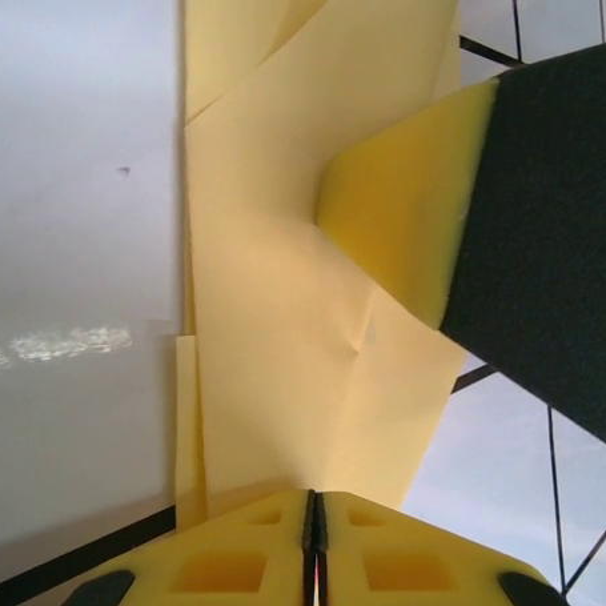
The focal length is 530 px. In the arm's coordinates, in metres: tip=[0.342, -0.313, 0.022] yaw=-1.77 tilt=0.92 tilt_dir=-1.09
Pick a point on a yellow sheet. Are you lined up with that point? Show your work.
Yellow sheet: pixel (325, 385)
Going straight down, the gripper lands at: (268, 500)
Error right in the picture ≈ 0.014 m
Error up in the picture ≈ 0.021 m
Picture right, in the arm's axes = (cos(yaw), sin(yaw)) = (cos(-1.77), sin(-1.77)) = (-0.198, -0.980)
Picture up, in the arm's axes = (-sin(yaw), cos(yaw)) = (0.980, -0.198)
Move = error right * picture right + error up * picture up = 0.014 * (-0.198, -0.980) + 0.021 * (0.980, -0.198) = (0.018, -0.018) m
Goal = tip + move = (0.342, -0.313) + (0.018, -0.018) = (0.360, -0.331) m
Distance to move = sqrt(0.018^2 + (-0.018)^2) = 0.025 m
Lined up (within 0.02 m)? 0.025 >= 0.02, so no
